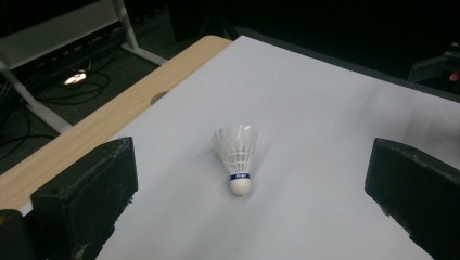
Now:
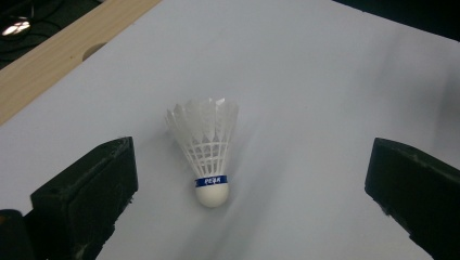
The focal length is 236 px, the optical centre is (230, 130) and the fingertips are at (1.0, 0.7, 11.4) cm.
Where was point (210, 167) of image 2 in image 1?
[239, 167]
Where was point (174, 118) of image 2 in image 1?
[218, 137]
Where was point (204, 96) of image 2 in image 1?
[237, 124]
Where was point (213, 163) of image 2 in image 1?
[241, 165]
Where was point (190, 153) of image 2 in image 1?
[227, 158]
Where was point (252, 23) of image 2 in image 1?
[269, 79]
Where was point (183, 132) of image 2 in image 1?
[224, 145]
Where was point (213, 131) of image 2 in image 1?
[242, 145]
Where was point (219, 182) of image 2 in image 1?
[245, 177]
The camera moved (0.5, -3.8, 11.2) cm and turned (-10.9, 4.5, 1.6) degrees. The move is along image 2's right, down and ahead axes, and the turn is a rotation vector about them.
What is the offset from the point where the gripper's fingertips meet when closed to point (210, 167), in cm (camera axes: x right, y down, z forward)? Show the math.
Match in image 1: (239, 167)
Lens distortion: small
With the camera's turn undone = (239, 167) rotated by (10.9, -4.5, -1.6) degrees = (221, 122)
Shift in y = 122 − 167 = -45 px
Pixels from centre = 122 − 130 = -8 px
Depth = (focal length × move down − pixels from centre × move ahead) / shift = (236 × (-3.8) − (-8) × 11.2) / (-45) = (-896.8 − (-89.6)) / (-45) = -807.2 / (-45) = 17.9 cm
Right of the camera = (x − centre x) × depth / focal length = (210 − 230) × 17.9 / 236 = -1.5 cm
Down from the camera = (y − centre y) × depth / focal length = (167 − 130) × 17.9 / 236 = 2.8 cm
From the fingertips = (right, down, depth) − fingertips = (-1.5, 2.8, 17.9) − (1.0, 0.7, 11.4) = (-2.5, 2.1, 6.5) cm
Between the fingers? no
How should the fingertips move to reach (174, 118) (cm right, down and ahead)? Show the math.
Match in image 1: (218, 137)
Lens distortion: small
With the camera's turn undone = (218, 137) rotated by (10.9, -4.5, -1.6) degrees = (199, 92)
Shift in y = 92 − 118 = -26 px
Pixels from centre = 92 − 130 = -38 px
Depth = (focal length × move down − pixels from centre × move ahead) / shift = (236 × (-3.8) − (-38) × 11.2) / (-26) = (-896.8 − (-425.6)) / (-26) = -471.2 / (-26) = 18.1 cm
Right of the camera = (x − centre x) × depth / focal length = (174 − 230) × 18.1 / 236 = -4.3 cm
Down from the camera = (y − centre y) × depth / focal length = (118 − 130) × 18.1 / 236 = -0.9 cm
From the fingertips = (right, down, depth) − fingertips = (-4.3, -0.9, 18.1) − (1.0, 0.7, 11.4) = (-5.3, -1.6, 6.7) cm
Between the fingers? no
